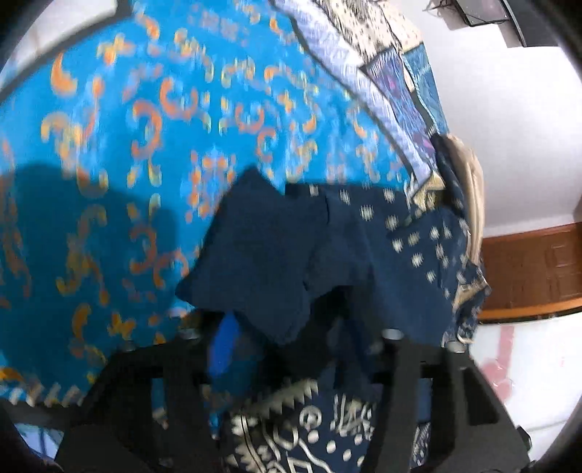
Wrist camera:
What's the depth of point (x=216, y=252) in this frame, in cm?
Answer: approx. 10.1 cm
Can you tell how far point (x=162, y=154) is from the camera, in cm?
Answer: approx. 8.2 cm
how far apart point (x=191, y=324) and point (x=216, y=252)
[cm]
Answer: approx. 3.8 cm
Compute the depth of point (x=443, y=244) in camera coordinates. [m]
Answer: approx. 0.184 m
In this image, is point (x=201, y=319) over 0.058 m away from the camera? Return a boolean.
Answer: true
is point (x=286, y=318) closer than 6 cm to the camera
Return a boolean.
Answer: false
